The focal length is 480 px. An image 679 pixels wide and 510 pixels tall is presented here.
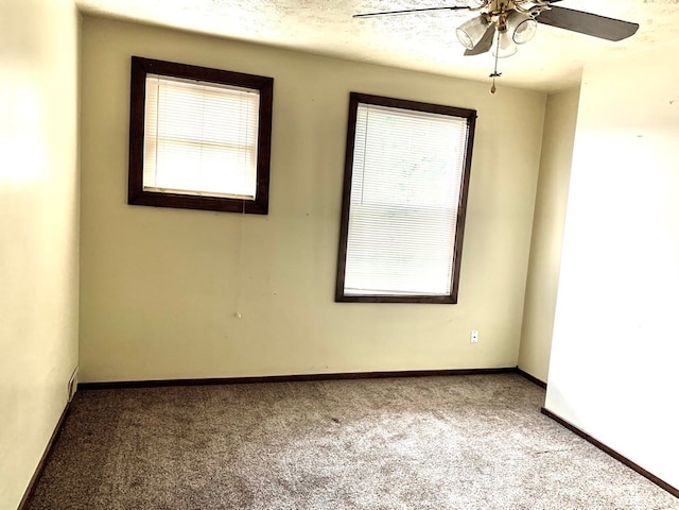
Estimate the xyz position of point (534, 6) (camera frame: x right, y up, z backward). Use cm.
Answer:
(78, 99, -190)

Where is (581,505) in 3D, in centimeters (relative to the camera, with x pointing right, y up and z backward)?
(125, -129, -247)

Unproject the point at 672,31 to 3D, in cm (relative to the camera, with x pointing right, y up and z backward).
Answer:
(187, 126, -269)

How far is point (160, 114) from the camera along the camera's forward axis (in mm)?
3422

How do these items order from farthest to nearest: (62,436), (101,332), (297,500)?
(101,332), (62,436), (297,500)

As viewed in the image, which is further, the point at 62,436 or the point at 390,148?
the point at 390,148

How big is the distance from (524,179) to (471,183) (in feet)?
1.82

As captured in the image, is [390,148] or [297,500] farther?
[390,148]

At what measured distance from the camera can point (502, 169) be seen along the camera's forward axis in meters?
4.27

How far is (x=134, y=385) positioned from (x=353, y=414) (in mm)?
1657

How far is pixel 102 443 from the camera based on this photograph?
2.76 metres

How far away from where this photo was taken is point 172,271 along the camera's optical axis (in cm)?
357

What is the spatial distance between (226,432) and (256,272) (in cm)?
124

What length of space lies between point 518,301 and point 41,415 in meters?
3.82

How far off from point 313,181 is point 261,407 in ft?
5.75

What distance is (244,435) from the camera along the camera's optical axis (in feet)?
9.75

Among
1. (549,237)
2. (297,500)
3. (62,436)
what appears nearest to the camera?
(297,500)

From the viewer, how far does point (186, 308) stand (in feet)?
11.9

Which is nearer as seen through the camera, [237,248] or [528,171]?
[237,248]

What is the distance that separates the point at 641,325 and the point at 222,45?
3.37 m

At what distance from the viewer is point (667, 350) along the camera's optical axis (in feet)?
8.93

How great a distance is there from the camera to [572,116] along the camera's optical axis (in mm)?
4051

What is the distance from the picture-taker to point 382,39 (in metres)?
3.23
